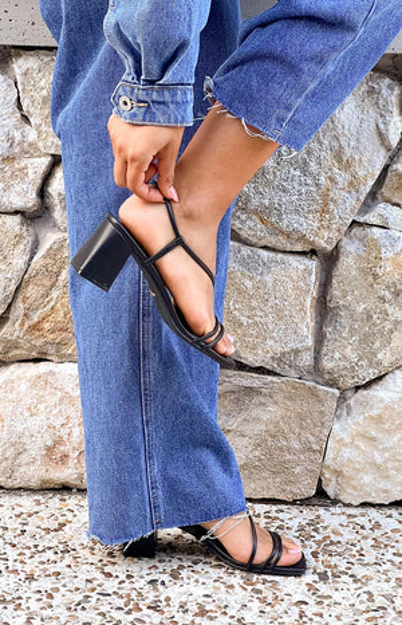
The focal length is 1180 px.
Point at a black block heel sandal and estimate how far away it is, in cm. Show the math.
Position in the image: (115, 256)
Edges: (94, 232), (235, 362)
Size in the image = sqrt((235 - 94)^2 + (362 - 232)^2) = 192 px
True size ≈ 22.5 cm
Depth = focal length * true size / size in the image = 1180 * 22.5 / 192 = 138.3 cm
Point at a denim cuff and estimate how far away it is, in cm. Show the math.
Position in the image: (153, 103)
Edges: (111, 99), (192, 107)
Size in the image = sqrt((192 - 111)^2 + (107 - 99)^2) = 81 px
True size ≈ 8.7 cm
Depth = focal length * true size / size in the image = 1180 * 8.7 / 81 = 126.7 cm
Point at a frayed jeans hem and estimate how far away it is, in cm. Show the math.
Position in the image: (164, 527)
Edges: (90, 539), (248, 508)
Size in the image = sqrt((248 - 90)^2 + (539 - 508)^2) = 161 px
True size ≈ 20.9 cm
Depth = focal length * true size / size in the image = 1180 * 20.9 / 161 = 153.2 cm
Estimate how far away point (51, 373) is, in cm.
177.1
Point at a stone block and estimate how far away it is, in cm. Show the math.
Position in the image: (271, 309)
Edges: (260, 250), (284, 373)
Size in the image = sqrt((284 - 260)^2 + (373 - 250)^2) = 125 px
True size ≈ 18.4 cm
Depth = focal length * true size / size in the image = 1180 * 18.4 / 125 = 173.7 cm
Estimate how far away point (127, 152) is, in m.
1.31
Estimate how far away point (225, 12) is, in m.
1.47
